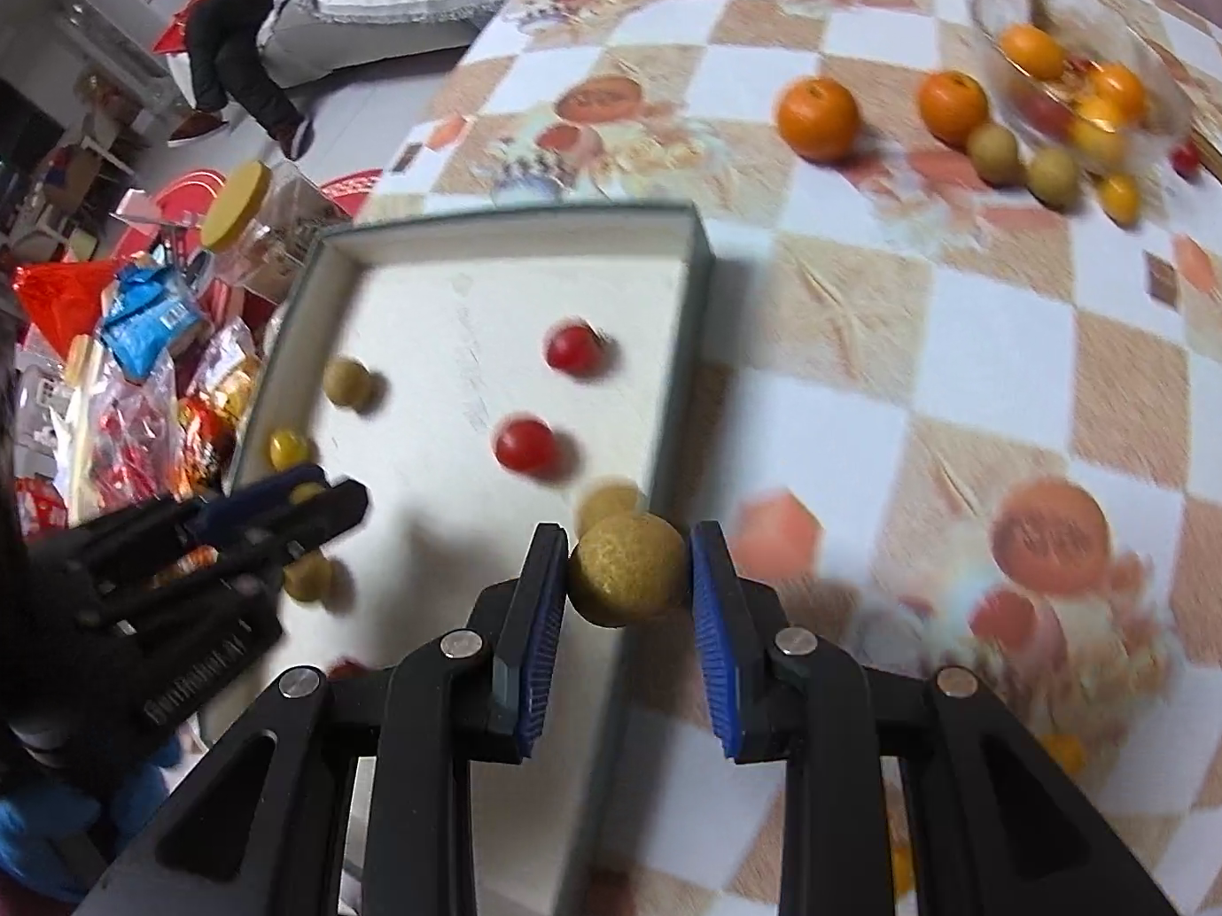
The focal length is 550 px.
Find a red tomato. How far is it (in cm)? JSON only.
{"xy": [527, 448], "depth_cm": 19.1}
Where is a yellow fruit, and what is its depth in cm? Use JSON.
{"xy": [291, 448], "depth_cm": 23.5}
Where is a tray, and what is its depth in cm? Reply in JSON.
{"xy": [448, 305], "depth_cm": 24.8}
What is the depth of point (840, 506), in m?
0.172
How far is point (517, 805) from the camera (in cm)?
16.5
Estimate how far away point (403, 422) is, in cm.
23.3
